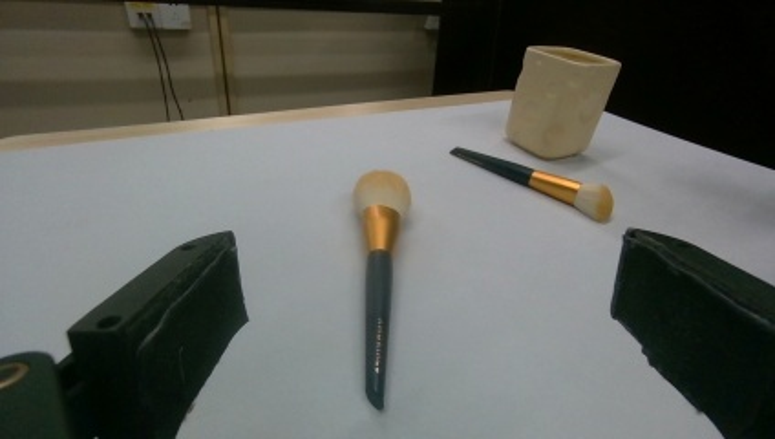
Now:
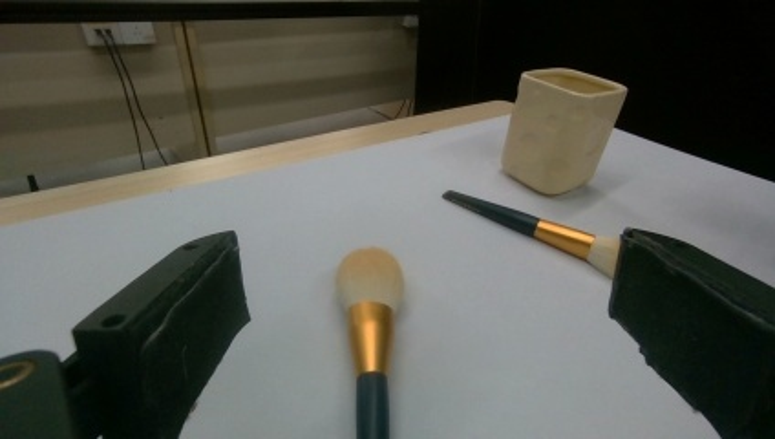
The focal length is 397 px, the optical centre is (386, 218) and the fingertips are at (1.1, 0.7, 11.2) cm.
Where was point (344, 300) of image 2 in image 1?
[359, 208]
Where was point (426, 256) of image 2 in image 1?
[432, 192]
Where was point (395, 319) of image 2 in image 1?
[402, 225]
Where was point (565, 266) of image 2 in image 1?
[555, 209]
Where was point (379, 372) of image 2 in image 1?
[386, 250]
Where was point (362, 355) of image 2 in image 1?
[372, 238]
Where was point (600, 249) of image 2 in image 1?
[585, 194]
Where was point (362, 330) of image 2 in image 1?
[374, 223]
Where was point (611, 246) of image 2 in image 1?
[595, 190]
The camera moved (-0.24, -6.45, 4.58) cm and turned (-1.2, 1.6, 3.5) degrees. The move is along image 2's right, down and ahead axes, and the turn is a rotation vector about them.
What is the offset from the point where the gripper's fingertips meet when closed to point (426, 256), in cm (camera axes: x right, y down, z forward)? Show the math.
Match in image 1: (432, 192)
Lens distortion: small
With the camera's turn undone = (432, 192) rotated by (1.2, -1.6, -3.5) degrees = (419, 181)
Shift in y = 181 - 256 = -75 px
Pixels from centre = 181 - 218 = -37 px
Depth = (focal length · move down - pixels from centre · move ahead) / shift = (397 · (-6.45) - (-37) · 4.58) / (-75) = (-2560.65 - (-169.46)) / (-75) = -2391.19 / (-75) = 31.9 cm
Right of the camera = (x - centre x) · depth / focal length = (426 - 386) · 31.9 / 397 = 3.2 cm
Down from the camera = (y - centre y) · depth / focal length = (256 - 218) · 31.9 / 397 = 3.1 cm
From the fingertips = (right, down, depth) - fingertips = (3.2, 3.1, 31.9) - (1.1, 0.7, 11.2) = (2.1, 2.4, 20.7) cm
If I closed now, would that point be between the fingertips? no
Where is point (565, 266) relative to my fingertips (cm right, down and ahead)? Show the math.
Match in image 1: (555, 209)
Lens distortion: small
With the camera's turn undone = (555, 209) rotated by (1.2, -1.6, -3.5) degrees = (541, 191)
Shift in y = 191 - 266 = -75 px
Pixels from centre = 191 - 218 = -27 px
Depth = (focal length · move down - pixels from centre · move ahead) / shift = (397 · (-6.45) - (-27) · 4.58) / (-75) = (-2560.65 - (-123.66)) / (-75) = -2436.99 / (-75) = 32.5 cm
Right of the camera = (x - centre x) · depth / focal length = (565 - 386) · 32.5 / 397 = 14.7 cm
Down from the camera = (y - centre y) · depth / focal length = (266 - 218) · 32.5 / 397 = 3.9 cm
From the fingertips = (right, down, depth) - fingertips = (14.7, 3.9, 32.5) - (1.1, 0.7, 11.2) = (13.6, 3.2, 21.3) cm
If I closed now, would that point be between the fingertips? no
